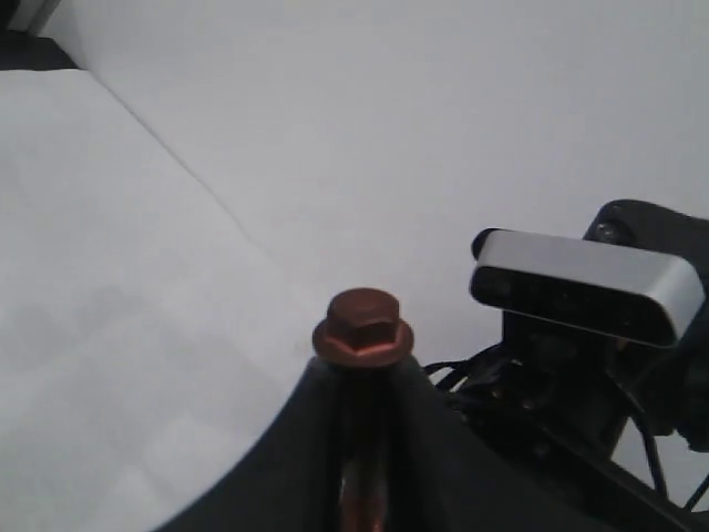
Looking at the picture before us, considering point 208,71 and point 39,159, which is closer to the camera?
point 39,159

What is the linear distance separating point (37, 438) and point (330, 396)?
37.5cm

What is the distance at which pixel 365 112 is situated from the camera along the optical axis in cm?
63.1

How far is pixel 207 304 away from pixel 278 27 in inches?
12.89

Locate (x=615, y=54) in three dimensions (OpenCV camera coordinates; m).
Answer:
(0.251, -0.181, 0.532)

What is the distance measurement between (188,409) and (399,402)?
1.461 ft

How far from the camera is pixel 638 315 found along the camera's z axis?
0.19 meters

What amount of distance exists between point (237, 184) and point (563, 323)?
0.56 metres

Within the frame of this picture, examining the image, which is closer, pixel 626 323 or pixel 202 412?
pixel 626 323

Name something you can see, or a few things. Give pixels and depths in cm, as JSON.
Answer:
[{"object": "bolt", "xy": [362, 328], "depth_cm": 9.9}]

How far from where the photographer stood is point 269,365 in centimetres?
60.8

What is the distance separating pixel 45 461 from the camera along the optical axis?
37.7cm

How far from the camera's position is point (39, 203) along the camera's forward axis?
20.41 inches

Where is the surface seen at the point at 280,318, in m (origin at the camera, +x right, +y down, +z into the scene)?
(-0.093, 0.095, 0.679)

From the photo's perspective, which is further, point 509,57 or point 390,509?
point 509,57

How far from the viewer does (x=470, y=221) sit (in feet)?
2.05

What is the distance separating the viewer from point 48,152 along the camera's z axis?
1.876ft

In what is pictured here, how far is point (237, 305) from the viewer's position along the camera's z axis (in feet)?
2.08
